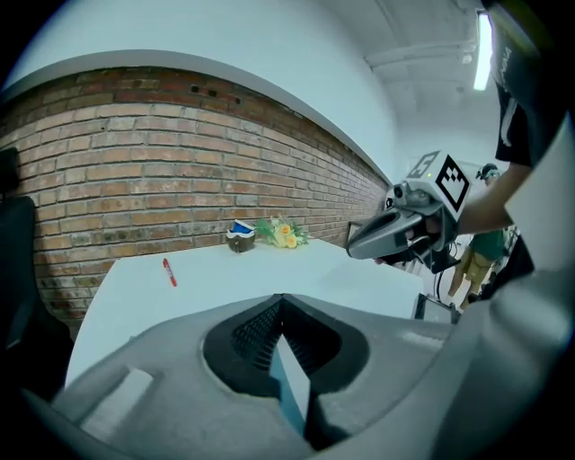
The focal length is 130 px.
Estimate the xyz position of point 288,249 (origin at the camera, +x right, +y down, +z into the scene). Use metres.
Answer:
(0.020, 0.083, 0.517)

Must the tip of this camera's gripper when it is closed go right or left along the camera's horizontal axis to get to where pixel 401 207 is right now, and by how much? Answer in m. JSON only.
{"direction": "right", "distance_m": 0.169}

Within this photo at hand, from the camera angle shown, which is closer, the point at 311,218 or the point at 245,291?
the point at 245,291

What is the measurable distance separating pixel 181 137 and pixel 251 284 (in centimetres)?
58.2

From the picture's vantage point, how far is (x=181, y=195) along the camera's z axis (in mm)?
451

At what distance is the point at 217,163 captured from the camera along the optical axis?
50.9 centimetres

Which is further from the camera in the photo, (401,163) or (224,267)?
(401,163)

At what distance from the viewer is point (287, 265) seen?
39.4 cm

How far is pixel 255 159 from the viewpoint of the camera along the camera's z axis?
608 mm

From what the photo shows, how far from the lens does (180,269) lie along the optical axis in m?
0.303

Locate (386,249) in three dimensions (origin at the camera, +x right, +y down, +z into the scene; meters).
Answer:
(0.129, 0.027, 0.145)

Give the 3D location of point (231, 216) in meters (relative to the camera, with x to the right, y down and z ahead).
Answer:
(-0.241, -0.054, 0.603)

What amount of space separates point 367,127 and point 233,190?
1.409 metres

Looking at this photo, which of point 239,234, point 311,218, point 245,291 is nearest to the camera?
point 245,291

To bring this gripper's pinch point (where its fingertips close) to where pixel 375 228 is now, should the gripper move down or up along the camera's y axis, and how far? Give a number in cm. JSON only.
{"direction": "up", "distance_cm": 5.2}

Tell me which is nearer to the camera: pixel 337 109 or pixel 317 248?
pixel 317 248

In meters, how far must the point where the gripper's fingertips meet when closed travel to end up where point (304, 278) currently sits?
0.244

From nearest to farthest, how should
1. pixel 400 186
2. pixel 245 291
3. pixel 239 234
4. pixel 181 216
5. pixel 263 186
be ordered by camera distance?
pixel 400 186 → pixel 245 291 → pixel 239 234 → pixel 181 216 → pixel 263 186

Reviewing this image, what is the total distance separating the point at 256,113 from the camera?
0.541 m

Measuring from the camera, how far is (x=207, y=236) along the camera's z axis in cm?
55.2

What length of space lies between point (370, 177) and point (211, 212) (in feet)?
6.294

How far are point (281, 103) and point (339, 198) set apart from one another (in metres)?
0.869

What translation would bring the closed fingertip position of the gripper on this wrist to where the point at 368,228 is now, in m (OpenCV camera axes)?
(0.121, -0.052, 0.076)

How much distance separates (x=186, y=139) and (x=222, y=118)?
0.180 metres

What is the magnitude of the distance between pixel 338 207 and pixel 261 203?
789 millimetres

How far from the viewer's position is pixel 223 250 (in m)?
0.449

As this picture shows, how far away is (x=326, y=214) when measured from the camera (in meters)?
1.087
